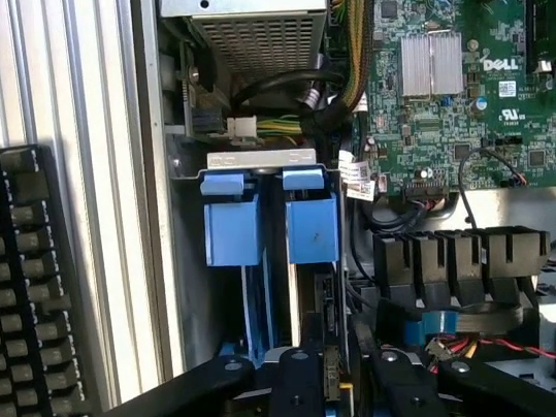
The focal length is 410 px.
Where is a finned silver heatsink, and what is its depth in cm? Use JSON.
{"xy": [431, 57], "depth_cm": 29.2}
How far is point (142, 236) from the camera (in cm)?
33.1
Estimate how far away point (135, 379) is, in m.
0.345
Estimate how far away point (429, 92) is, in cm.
29.4
